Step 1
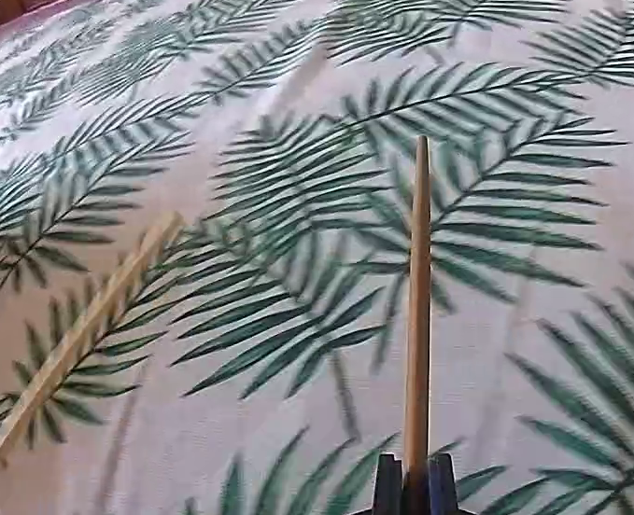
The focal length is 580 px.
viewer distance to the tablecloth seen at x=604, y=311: 162 mm
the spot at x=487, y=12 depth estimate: 330 mm
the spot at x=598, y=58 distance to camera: 267 mm
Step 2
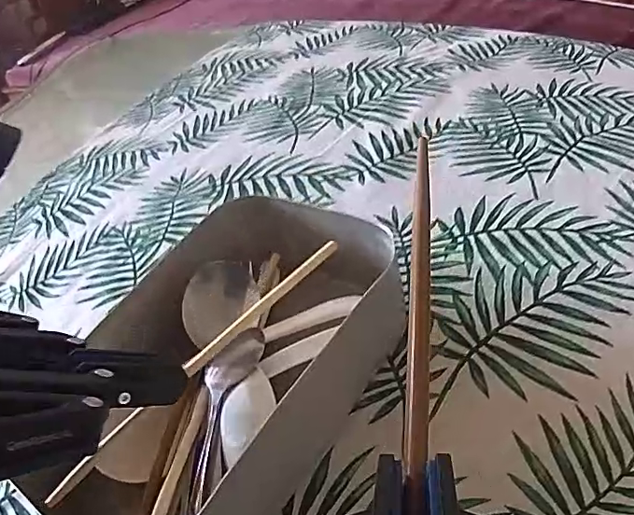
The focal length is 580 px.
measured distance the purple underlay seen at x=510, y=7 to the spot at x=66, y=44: 1220 mm
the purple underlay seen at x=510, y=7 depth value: 1000 mm
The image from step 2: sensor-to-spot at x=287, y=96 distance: 570 mm
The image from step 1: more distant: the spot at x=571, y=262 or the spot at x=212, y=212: The spot at x=212, y=212
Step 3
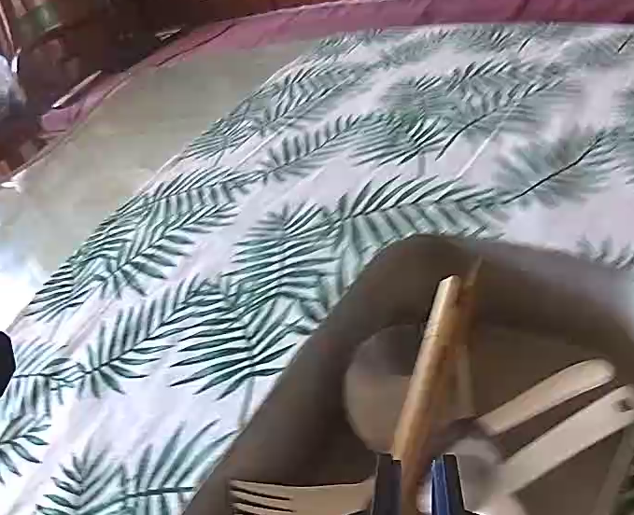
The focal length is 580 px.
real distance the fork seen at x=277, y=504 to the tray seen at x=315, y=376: 51 mm
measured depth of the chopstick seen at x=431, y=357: 203 mm
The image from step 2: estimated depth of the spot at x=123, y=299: 294 mm
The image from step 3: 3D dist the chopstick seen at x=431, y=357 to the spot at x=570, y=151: 224 mm
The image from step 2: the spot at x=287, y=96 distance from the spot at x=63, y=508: 443 mm
